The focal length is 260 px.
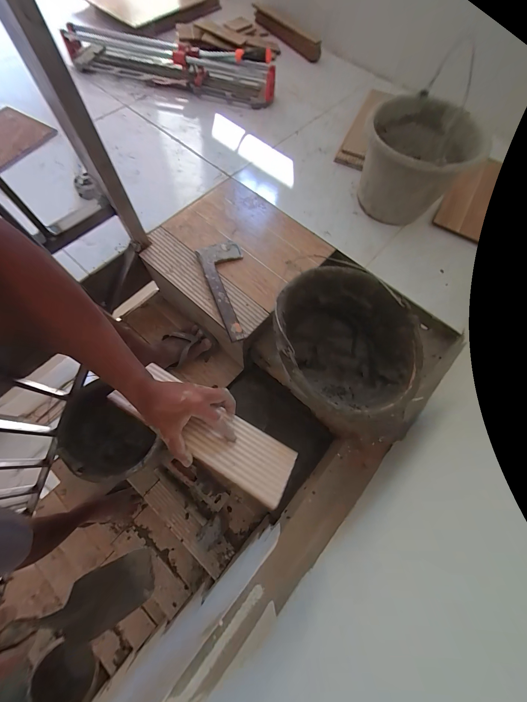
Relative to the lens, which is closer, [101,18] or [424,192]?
[424,192]

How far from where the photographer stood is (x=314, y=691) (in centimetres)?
39.7

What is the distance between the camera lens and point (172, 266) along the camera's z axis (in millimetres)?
676

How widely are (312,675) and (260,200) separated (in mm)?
1041

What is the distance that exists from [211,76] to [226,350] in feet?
3.45

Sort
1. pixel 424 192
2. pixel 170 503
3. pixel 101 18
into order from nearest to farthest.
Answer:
pixel 424 192 < pixel 170 503 < pixel 101 18

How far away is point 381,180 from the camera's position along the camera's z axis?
0.68 metres

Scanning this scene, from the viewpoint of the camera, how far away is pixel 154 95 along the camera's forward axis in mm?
1007

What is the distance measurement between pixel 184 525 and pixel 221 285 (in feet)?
2.48

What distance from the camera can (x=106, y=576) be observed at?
423 millimetres

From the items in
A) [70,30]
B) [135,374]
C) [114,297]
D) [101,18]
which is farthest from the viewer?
[101,18]

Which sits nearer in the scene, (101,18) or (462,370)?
(462,370)

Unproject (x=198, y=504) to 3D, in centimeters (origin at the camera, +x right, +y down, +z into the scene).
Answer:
(-21.1, 49.6, 84.0)

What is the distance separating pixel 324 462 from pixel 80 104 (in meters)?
0.85

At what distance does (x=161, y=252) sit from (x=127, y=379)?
1.491 ft

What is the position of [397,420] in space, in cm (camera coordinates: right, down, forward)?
(30.6, 16.0, 59.5)

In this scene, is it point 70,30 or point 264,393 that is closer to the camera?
point 264,393

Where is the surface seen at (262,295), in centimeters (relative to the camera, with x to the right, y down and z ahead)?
(-0.4, -14.0, 65.0)

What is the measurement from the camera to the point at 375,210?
0.77 meters

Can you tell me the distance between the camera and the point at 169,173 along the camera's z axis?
2.695 ft

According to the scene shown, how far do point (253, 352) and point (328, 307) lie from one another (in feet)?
0.75

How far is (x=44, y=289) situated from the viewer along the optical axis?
27.5 centimetres

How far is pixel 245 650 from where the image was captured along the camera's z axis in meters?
0.45
